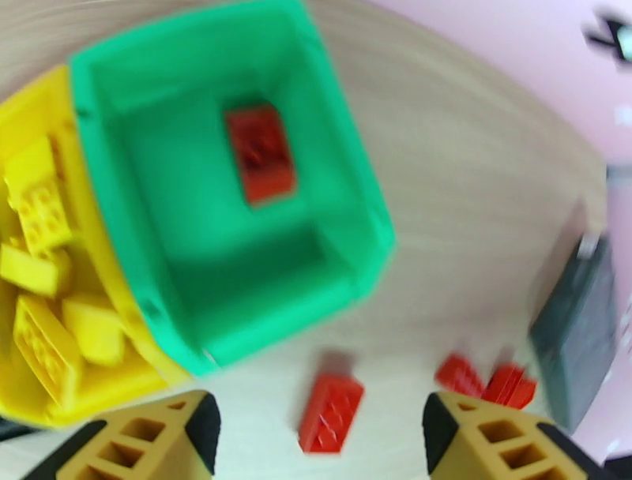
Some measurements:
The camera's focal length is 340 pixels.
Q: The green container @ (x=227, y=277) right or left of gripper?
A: left
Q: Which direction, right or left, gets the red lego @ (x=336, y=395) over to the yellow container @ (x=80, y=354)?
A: left
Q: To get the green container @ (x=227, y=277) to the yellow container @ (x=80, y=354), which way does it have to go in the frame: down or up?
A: down
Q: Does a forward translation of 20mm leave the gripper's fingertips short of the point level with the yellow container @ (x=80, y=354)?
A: Yes.
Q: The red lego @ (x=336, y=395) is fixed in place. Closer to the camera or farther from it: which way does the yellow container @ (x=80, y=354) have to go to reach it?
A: farther
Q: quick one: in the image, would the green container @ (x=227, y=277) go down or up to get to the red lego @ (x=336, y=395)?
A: down
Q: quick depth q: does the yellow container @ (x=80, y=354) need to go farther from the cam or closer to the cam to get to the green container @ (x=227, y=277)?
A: farther
